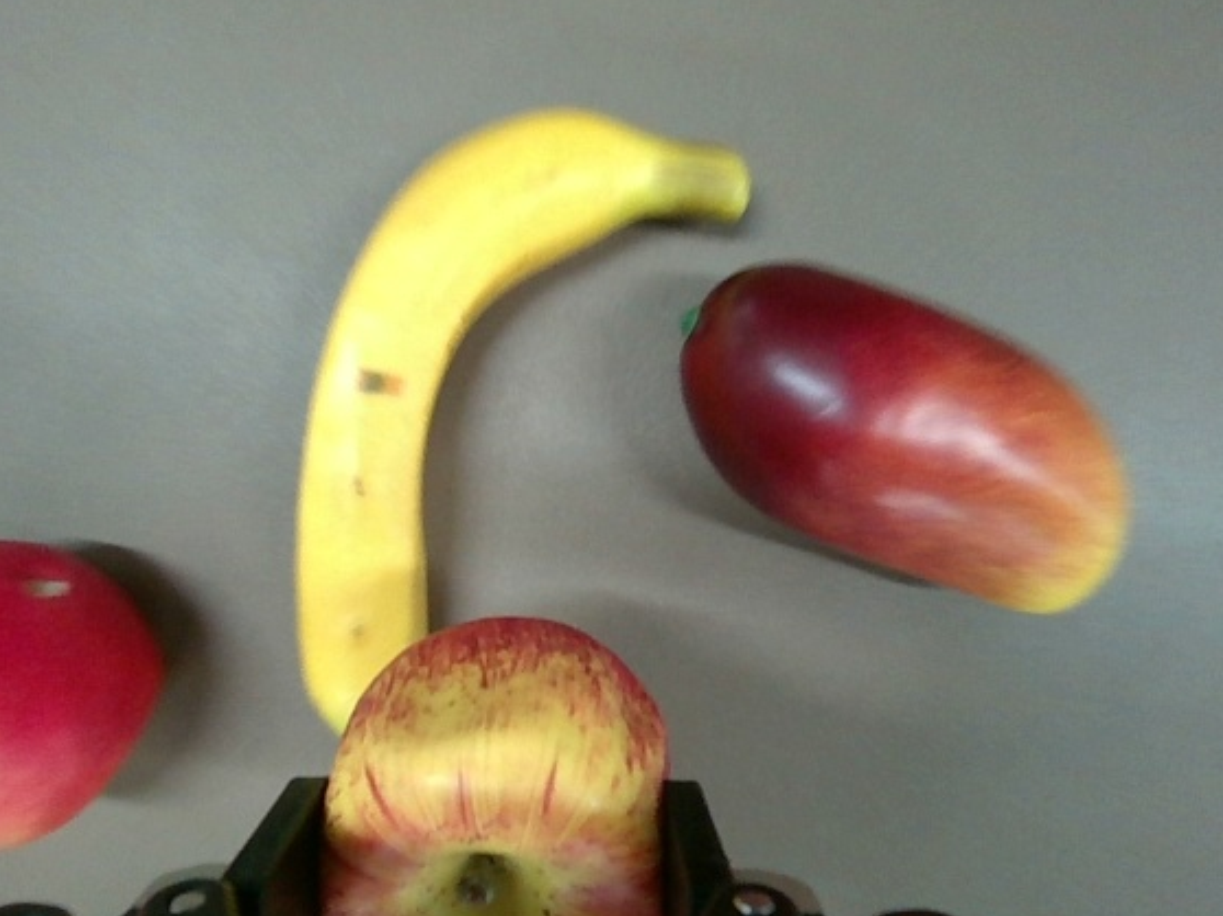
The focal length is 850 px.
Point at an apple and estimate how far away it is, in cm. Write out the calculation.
Location: (492, 877)
Edges: (325, 830), (658, 830)
Size in the image = 658 − 325 = 333 px
Physical size ≈ 5.6 cm
Distance = focal length × physical size / size in the image = 850 × 5.6 / 333 = 14.3 cm
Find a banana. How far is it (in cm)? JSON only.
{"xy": [531, 187], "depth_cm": 21.5}
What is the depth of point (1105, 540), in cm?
20.4
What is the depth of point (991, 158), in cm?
23.7
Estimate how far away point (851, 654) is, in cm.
25.4
